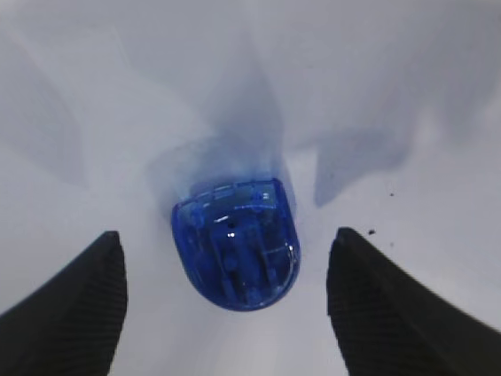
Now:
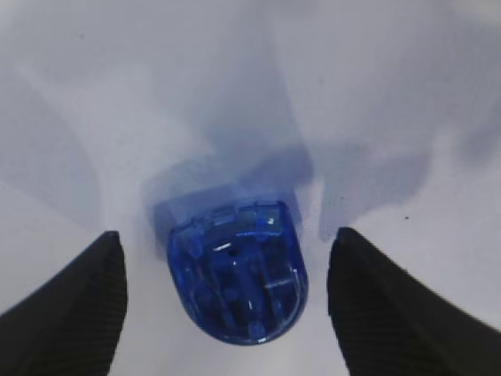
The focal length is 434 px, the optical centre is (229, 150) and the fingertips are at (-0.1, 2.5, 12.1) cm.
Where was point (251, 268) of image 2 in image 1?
[248, 238]
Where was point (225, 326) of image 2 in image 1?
[225, 294]
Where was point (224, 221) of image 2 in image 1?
[223, 195]
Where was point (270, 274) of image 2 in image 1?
[265, 243]
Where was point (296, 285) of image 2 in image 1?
[289, 255]
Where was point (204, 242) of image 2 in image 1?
[205, 214]
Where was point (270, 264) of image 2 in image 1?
[266, 235]
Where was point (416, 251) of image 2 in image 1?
[400, 225]
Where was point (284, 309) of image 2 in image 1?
[278, 278]
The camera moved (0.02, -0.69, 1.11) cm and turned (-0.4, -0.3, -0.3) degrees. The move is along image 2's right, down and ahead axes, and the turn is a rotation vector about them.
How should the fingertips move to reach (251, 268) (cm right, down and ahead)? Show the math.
Same point in image 1: (248, 238)
Lens distortion: small
Without the rotation = (248, 238) rotated by (0.4, 0.3, 0.3) degrees = (250, 235)
Disparity in y = 235 - 268 = -33 px
Pixels from centre = 235 - 150 = 85 px
Depth = (focal length * move down - pixels from centre * move ahead) / disparity = (434 * (-0.69) - 85 * 1.11) / (-33) = (-299.46 - 94.35) / (-33) = -393.81 / (-33) = 11.9 cm
Right of the camera = (x - centre x) * depth / focal length = (251 - 229) * 11.9 / 434 = 0.6 cm
Down from the camera = (y - centre y) * depth / focal length = (268 - 150) * 11.9 / 434 = 3.2 cm
Offset = (right, down, depth) - fingertips = (0.6, 3.2, 11.9) - (-0.1, 2.5, 12.1) = (0.7, 0.7, -0.2) cm
Between the fingers? yes
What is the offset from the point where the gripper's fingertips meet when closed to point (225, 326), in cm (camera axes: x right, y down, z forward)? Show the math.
Same point in image 1: (225, 294)
Lens distortion: small
Without the rotation = (225, 294) rotated by (0.4, 0.3, 0.3) degrees = (227, 291)
Disparity in y = 291 - 326 = -35 px
Pixels from centre = 291 - 150 = 141 px
Depth = (focal length * move down - pixels from centre * move ahead) / disparity = (434 * (-0.69) - 141 * 1.11) / (-35) = (-299.46 - 156.51) / (-35) = -455.97 / (-35) = 13.0 cm
Right of the camera = (x - centre x) * depth / focal length = (225 - 229) * 13.0 / 434 = -0.1 cm
Down from the camera = (y - centre y) * depth / focal length = (326 - 150) * 13.0 / 434 = 5.3 cm
Offset = (right, down, depth) - fingertips = (-0.1, 5.3, 13.0) - (-0.1, 2.5, 12.1) = (0.0, 2.8, 0.9) cm
Between the fingers? no
